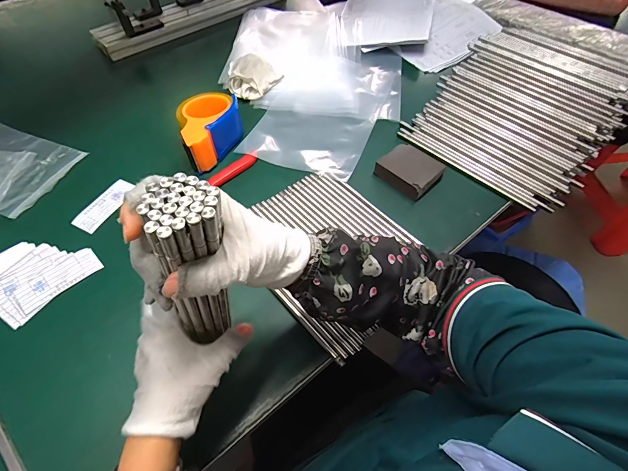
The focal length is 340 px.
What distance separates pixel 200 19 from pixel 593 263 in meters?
1.56

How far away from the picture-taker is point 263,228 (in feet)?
0.82

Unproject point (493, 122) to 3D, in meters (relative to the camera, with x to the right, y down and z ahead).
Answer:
(0.295, -0.184, 0.560)

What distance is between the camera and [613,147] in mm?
1314

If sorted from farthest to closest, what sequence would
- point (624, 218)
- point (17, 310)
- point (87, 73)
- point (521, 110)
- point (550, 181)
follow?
point (624, 218) → point (87, 73) → point (521, 110) → point (550, 181) → point (17, 310)

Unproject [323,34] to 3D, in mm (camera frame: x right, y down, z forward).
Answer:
(22, -448, 761)

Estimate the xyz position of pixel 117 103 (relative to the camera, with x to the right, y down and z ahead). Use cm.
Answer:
(-45.6, -30.5, 78.7)

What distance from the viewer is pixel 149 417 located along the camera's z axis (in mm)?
259

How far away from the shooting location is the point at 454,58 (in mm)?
710

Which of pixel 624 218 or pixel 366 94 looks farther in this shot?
pixel 624 218

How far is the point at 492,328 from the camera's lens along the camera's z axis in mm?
257

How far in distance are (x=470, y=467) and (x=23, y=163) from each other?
0.70m

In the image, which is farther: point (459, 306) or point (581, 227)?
point (581, 227)

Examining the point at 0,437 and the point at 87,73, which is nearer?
the point at 0,437

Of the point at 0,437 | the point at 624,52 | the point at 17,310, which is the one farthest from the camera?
the point at 624,52

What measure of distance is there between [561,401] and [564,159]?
0.45m

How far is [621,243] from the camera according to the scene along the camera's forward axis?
123.7 centimetres

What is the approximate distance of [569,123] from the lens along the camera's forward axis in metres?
0.53

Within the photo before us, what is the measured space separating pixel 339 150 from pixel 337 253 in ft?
1.09

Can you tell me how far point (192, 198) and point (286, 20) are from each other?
767 millimetres

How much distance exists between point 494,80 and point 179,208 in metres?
0.61

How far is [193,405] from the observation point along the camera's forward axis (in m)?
0.27

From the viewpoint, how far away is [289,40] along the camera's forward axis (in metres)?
0.75
